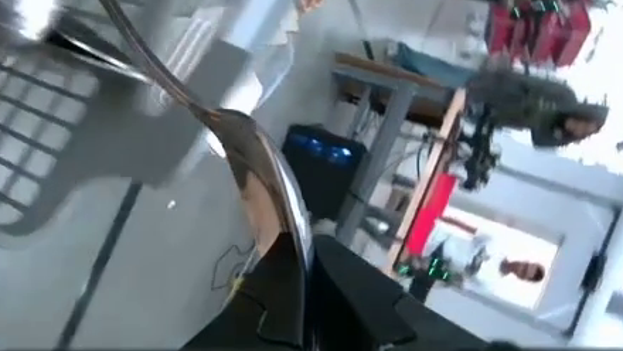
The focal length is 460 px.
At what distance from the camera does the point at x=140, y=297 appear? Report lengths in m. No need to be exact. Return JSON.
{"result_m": 2.01}
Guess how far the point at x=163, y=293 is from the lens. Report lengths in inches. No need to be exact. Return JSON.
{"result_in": 86}
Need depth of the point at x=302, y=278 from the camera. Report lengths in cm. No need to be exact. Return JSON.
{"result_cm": 8}
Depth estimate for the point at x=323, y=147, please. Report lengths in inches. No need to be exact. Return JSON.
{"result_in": 112}
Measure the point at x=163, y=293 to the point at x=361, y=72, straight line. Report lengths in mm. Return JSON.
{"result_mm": 1973}
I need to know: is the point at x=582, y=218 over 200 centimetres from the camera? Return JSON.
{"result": true}
